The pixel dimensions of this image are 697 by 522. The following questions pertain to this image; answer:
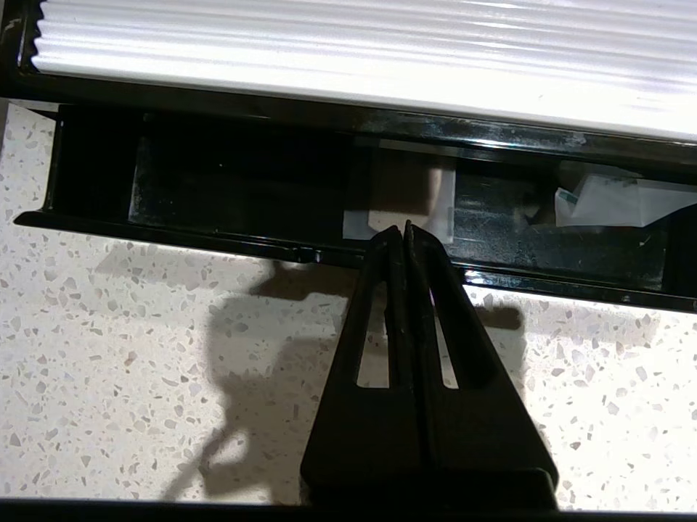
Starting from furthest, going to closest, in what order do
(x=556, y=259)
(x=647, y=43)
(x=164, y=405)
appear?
(x=164, y=405) → (x=556, y=259) → (x=647, y=43)

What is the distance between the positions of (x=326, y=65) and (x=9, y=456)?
0.654 ft

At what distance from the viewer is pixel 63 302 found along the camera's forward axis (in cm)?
19.5

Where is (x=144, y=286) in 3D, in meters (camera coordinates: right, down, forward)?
(-0.082, 0.011, 0.192)

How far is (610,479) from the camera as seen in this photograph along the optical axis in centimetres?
16.8

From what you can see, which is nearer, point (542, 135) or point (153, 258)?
point (542, 135)

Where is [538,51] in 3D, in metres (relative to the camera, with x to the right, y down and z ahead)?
(0.046, -0.050, 0.112)

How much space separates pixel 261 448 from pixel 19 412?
0.101 metres

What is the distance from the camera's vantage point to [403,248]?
12.3cm

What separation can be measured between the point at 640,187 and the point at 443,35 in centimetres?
7.1

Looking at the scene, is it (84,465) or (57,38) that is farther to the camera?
(84,465)

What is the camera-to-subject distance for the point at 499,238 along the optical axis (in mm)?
169

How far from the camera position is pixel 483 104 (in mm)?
113

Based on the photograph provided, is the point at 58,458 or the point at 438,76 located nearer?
the point at 438,76

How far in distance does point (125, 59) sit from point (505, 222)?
129 mm

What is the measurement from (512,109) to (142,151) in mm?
138

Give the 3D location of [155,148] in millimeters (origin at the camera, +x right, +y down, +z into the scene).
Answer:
(-73, -43, 183)

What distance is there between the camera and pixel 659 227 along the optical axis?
0.160 metres

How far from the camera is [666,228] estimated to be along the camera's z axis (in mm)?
159

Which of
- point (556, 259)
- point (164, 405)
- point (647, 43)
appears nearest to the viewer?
point (647, 43)

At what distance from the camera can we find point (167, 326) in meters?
0.190

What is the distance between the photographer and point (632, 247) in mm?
162

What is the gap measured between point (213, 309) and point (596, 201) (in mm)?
141
